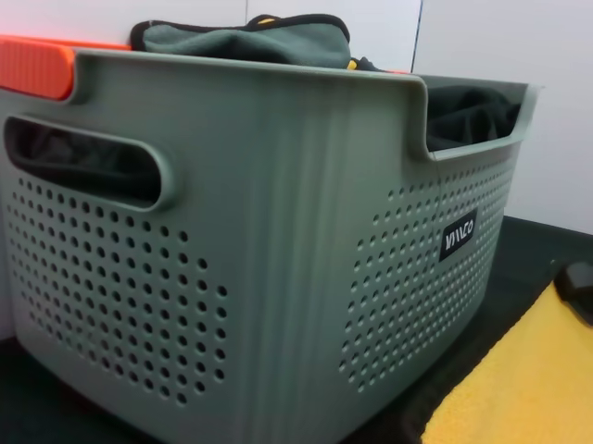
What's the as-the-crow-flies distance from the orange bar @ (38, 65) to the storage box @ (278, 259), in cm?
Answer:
That's roughly 13.7 cm.
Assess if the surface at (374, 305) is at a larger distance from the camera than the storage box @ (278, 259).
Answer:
yes
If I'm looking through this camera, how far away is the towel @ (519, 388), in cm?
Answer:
About 36.5 cm from the camera.
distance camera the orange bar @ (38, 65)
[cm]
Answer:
It's about 25.0 cm away.
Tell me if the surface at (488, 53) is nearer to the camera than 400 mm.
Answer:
no
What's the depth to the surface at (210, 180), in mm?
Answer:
It's 225 mm away.
